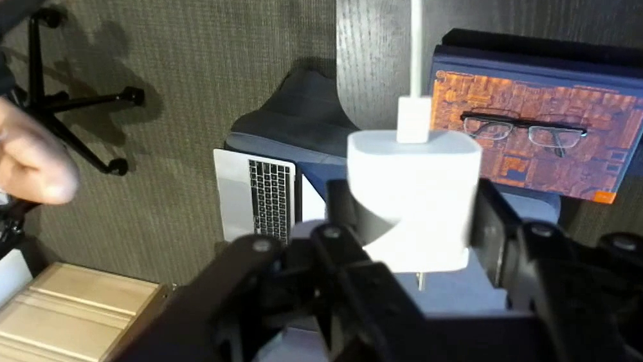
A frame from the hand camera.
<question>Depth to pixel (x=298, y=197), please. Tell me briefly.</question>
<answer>Somewhere near 1143 millimetres.</answer>
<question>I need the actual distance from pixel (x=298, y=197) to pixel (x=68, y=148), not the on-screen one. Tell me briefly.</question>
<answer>That's roughly 1233 millimetres.</answer>
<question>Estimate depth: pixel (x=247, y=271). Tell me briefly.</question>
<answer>Depth: 109 millimetres.</answer>
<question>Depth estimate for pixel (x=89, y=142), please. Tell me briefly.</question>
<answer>Roughly 1902 millimetres.</answer>
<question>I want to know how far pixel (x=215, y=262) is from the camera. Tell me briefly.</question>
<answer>Pixel (x=215, y=262) sits about 113 millimetres away.</answer>
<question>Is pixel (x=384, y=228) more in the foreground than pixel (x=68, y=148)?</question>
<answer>yes</answer>
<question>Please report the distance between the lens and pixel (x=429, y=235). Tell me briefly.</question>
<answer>Maybe 160 millimetres.</answer>
